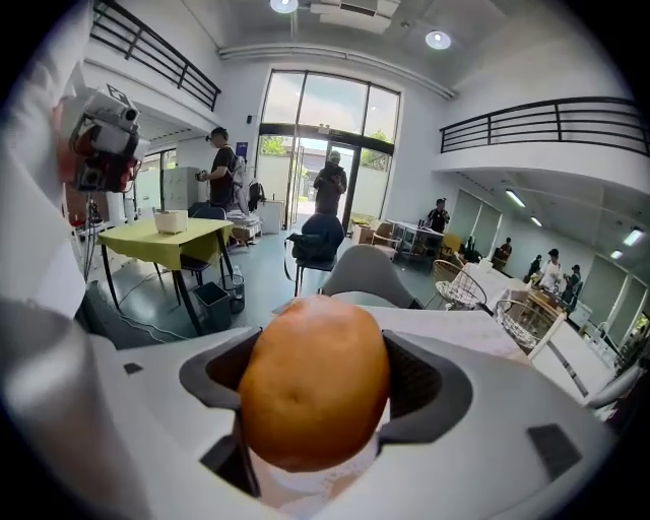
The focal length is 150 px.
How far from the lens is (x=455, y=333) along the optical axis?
0.30 meters

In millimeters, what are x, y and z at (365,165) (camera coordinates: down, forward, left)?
(-2455, 3645, -1080)

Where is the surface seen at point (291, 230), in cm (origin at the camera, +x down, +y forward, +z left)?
(-74.2, 405.5, 87.5)

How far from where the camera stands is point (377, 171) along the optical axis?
372.5 cm

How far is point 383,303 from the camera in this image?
1.72 meters

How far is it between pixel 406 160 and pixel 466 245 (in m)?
3.69

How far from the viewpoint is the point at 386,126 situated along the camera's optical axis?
3193 mm

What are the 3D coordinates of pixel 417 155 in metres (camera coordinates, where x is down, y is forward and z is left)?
(-2.701, 3.266, -2.482)

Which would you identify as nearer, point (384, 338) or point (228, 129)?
point (384, 338)

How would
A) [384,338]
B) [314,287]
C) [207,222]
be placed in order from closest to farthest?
[384,338] → [207,222] → [314,287]

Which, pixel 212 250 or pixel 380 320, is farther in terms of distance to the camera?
pixel 212 250

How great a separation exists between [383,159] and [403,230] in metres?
2.12

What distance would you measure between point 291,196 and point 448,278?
4162 mm

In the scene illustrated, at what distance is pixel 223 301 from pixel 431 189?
509.9cm

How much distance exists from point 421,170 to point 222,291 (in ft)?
16.16

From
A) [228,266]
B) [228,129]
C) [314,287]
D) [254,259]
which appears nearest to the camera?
[228,266]

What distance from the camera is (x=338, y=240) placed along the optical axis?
1.56m

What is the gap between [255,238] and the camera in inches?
124.03

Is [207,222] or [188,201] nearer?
[207,222]

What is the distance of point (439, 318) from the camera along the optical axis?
0.36 metres

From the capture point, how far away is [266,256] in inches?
96.05

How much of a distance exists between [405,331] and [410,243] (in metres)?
3.10

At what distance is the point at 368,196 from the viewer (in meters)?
3.98
